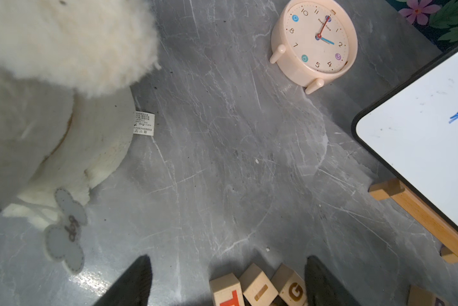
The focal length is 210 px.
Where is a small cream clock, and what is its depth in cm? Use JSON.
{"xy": [315, 44], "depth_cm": 30.7}
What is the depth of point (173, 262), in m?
0.237
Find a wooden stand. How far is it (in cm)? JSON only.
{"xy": [393, 189], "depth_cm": 27.7}
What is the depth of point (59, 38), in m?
0.067
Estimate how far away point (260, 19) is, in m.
0.328
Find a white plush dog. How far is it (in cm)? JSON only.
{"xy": [47, 39], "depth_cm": 6.6}
